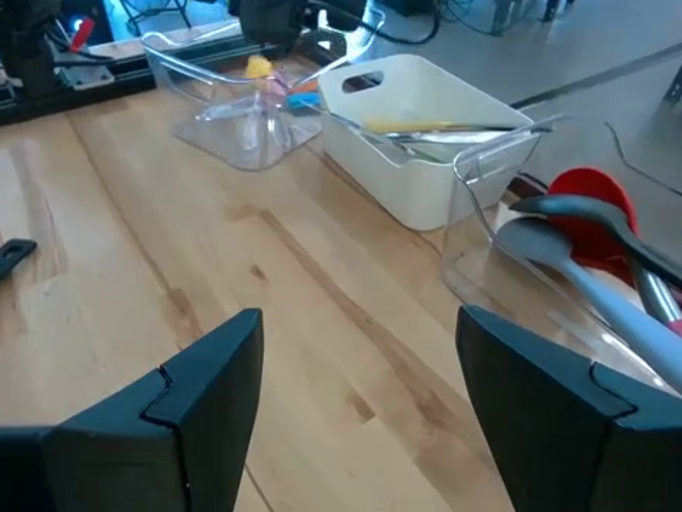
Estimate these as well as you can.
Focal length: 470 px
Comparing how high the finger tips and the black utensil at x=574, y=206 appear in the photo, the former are lower.
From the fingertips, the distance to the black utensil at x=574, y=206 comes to 30.1 cm.
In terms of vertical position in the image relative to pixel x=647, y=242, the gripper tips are further down.
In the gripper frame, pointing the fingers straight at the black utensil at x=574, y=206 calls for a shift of 17.6 cm to the right and 3.5 cm down.
